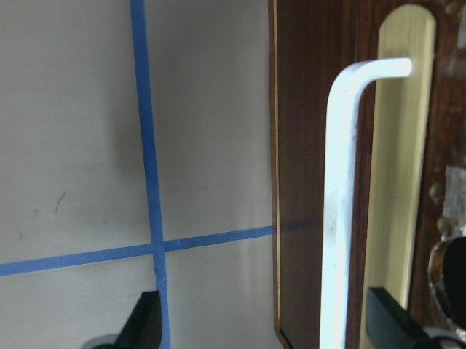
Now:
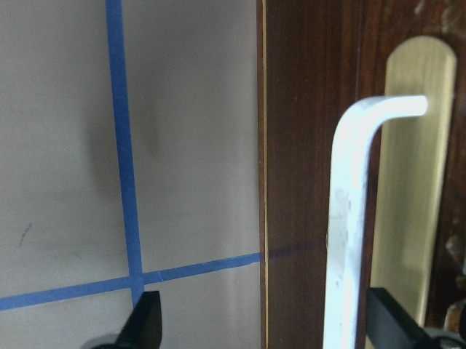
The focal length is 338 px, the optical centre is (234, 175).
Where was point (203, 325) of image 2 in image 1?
[219, 292]
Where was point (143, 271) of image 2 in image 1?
[164, 239]
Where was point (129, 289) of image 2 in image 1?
[151, 255]
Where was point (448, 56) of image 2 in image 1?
[428, 20]
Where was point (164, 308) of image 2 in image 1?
[183, 275]
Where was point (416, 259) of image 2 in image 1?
[404, 208]
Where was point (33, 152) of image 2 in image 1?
[66, 127]
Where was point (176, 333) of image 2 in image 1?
[194, 299]
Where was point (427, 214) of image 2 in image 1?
[412, 165]
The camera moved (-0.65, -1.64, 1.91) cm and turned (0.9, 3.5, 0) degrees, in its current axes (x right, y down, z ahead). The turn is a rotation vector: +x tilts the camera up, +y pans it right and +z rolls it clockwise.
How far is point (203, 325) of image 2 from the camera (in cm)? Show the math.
Match in image 1: (219, 292)
Lens distortion: small
Corrected for the turn = (219, 292) rotated by (-0.9, -3.5, 0) degrees = (198, 299)
Shift in y = 299 - 325 = -26 px
Pixels from centre = 299 - 175 = 124 px
Depth = (focal length · move down - pixels from centre · move ahead) / shift = (338 · (-1.64) - 124 · 1.91) / (-26) = (-554.32 - 236.84) / (-26) = -791.16 / (-26) = 30.4 cm
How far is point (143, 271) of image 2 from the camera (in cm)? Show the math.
Match in image 1: (164, 239)
Lens distortion: small
Corrected for the turn = (164, 239) rotated by (-0.9, -3.5, 0) degrees = (142, 246)
Shift in y = 246 - 271 = -25 px
Pixels from centre = 246 - 175 = 71 px
Depth = (focal length · move down - pixels from centre · move ahead) / shift = (338 · (-1.64) - 71 · 1.91) / (-25) = (-554.32 - 135.61) / (-25) = -689.93 / (-25) = 27.6 cm
